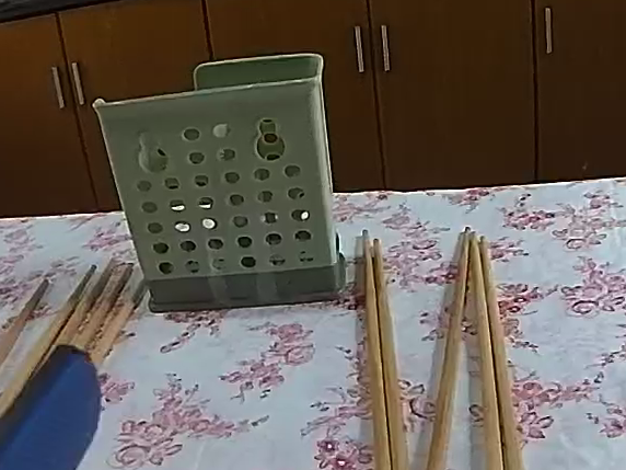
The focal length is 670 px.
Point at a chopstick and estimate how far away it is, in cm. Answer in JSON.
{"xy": [458, 299], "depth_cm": 39.5}
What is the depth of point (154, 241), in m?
0.399
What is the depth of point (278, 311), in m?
0.410
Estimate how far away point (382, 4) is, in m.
1.496
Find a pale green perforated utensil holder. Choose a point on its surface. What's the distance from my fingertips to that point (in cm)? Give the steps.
Where the fingertips would meet: pixel (384, 351), depth ≈ 12.9 cm
Pale green perforated utensil holder: pixel (220, 170), depth ≈ 38.0 cm
Forward = object depth - fingertip depth = 38.0 - 12.9 = 25.1 cm
Right of the fingertips ≈ -9.2 cm
Down from the fingertips ≈ -3.4 cm
Straight-line distance = √(forward² + right² + down²) = √(25.1² + (-9.2)² + (-3.4)²) = 26.9 cm
